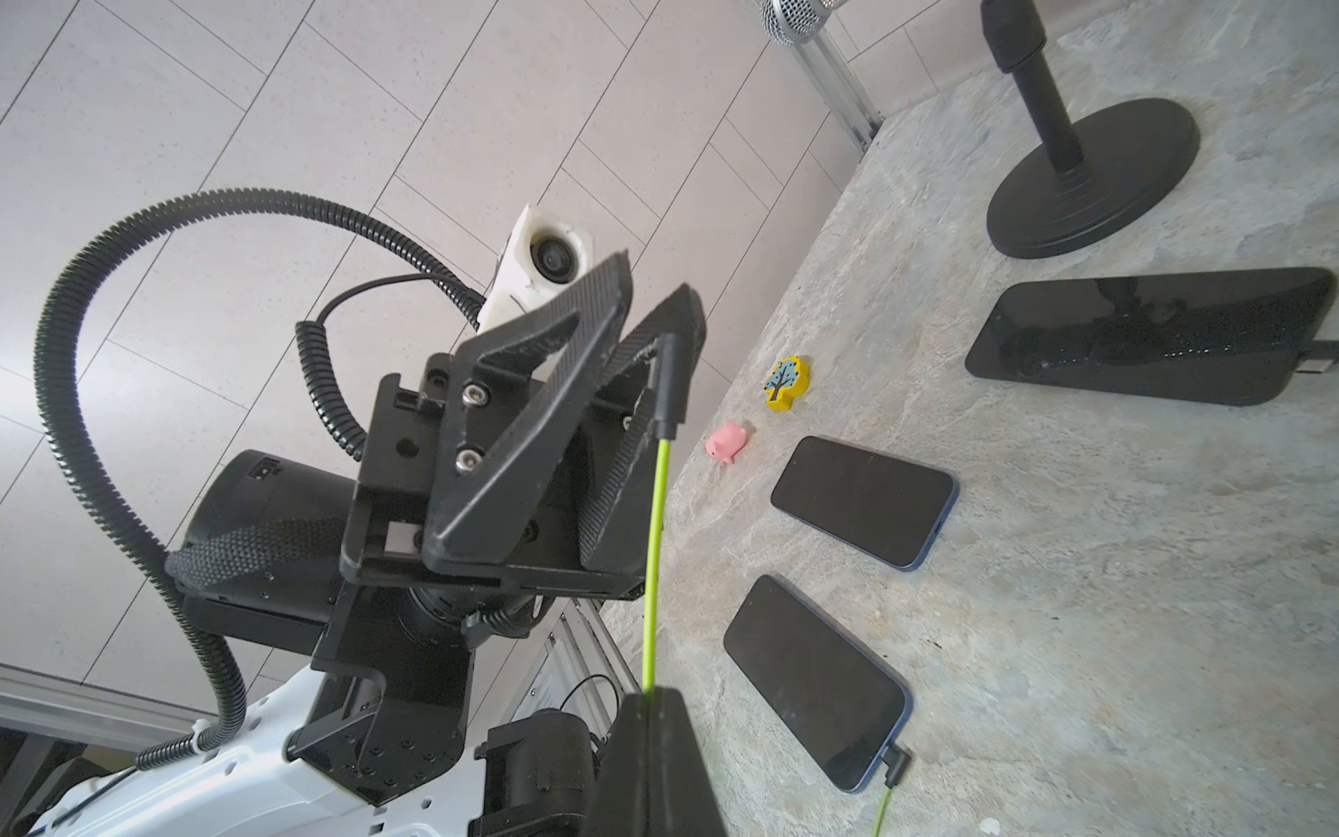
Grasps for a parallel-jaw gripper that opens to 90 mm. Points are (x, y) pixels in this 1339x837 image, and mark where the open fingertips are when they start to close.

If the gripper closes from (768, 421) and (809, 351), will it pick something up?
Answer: Yes

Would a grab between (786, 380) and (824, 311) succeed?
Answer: No

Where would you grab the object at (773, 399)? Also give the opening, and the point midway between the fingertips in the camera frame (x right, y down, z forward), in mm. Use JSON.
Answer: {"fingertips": [[766, 422], [810, 350]], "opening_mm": 87, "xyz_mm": [152, -58, 508]}

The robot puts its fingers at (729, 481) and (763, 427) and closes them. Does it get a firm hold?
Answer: No

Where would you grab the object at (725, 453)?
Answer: [[713, 463], [751, 426]]

